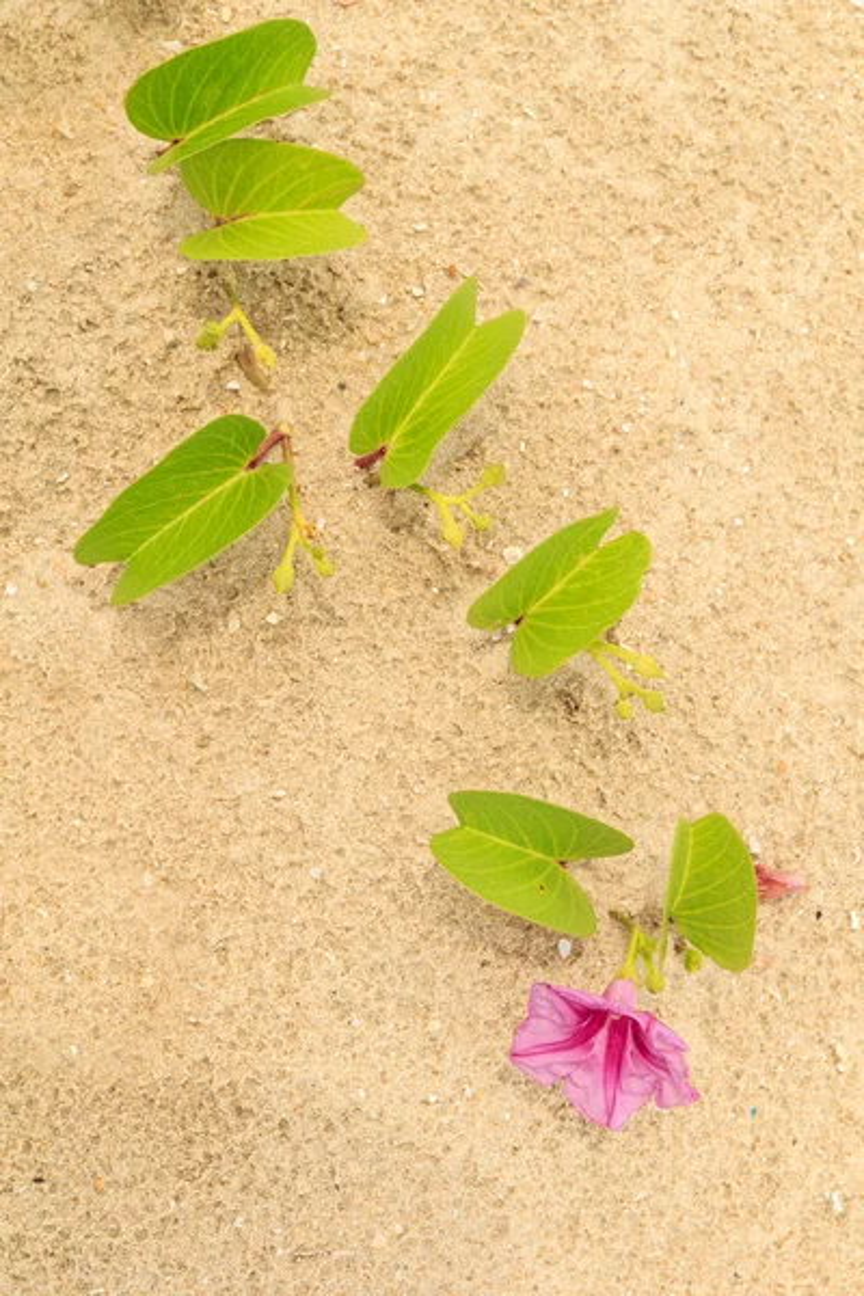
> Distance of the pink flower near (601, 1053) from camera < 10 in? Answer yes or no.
no
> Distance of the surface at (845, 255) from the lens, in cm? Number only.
58.6
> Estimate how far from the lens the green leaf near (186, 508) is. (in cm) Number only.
52.0
